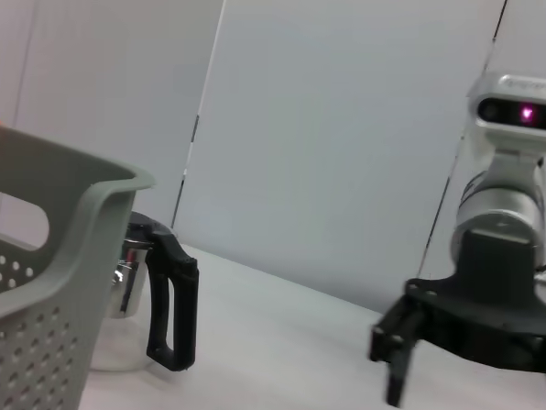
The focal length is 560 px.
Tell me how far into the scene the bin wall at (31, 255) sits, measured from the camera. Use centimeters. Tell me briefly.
Roughly 31.1 centimetres.
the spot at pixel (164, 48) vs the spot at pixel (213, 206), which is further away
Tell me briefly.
It would be the spot at pixel (213, 206).
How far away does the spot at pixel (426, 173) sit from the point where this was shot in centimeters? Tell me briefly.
It's 82.0 centimetres away.
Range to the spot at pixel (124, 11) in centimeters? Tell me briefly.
It's about 63.1 centimetres away.
